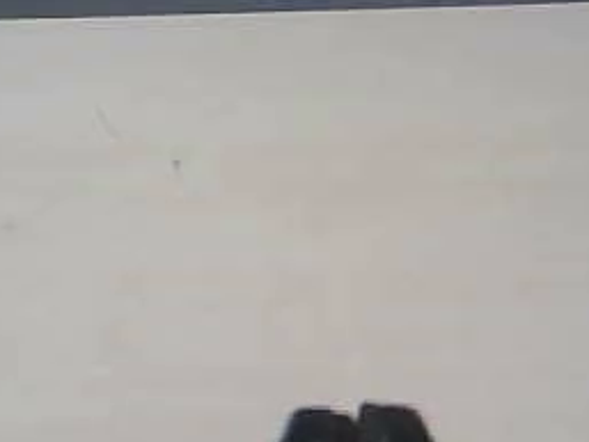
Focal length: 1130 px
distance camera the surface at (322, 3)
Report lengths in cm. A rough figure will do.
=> ~90 cm.
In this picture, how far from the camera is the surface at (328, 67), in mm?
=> ~574 mm.
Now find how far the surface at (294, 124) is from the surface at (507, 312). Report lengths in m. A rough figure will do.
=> ~0.16 m.
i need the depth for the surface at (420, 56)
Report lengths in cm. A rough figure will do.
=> ~58 cm.
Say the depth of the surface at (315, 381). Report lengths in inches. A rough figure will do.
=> ~15 in.
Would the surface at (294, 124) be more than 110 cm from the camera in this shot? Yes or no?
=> No.
